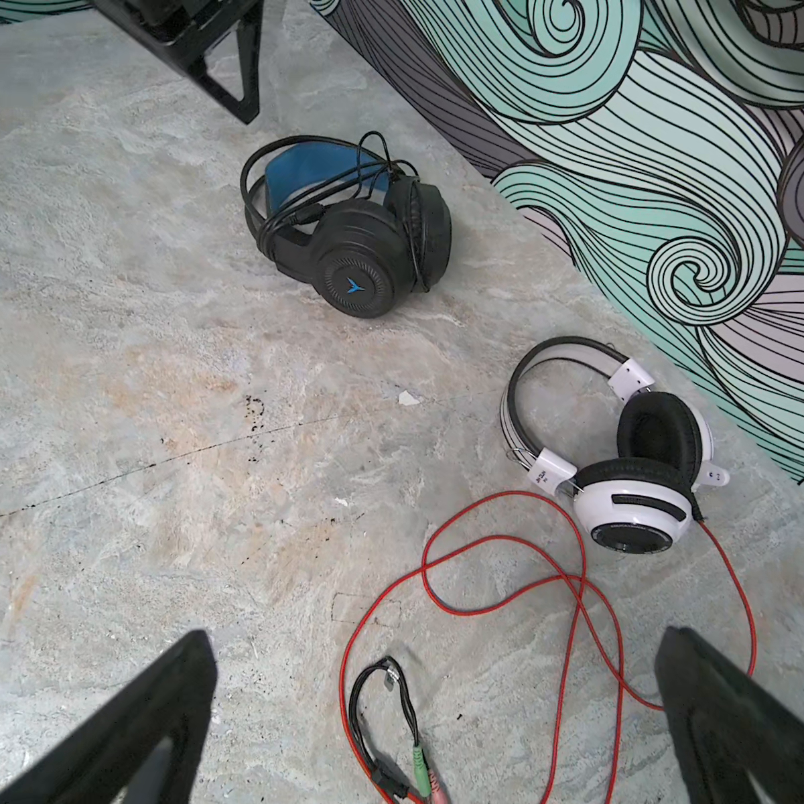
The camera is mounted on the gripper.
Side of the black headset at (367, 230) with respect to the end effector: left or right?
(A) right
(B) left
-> (B)
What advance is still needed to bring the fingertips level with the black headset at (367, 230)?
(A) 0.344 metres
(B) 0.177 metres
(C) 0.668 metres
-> (A)
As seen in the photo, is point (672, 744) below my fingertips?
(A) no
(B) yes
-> (B)
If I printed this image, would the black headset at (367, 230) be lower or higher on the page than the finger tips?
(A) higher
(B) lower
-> (A)
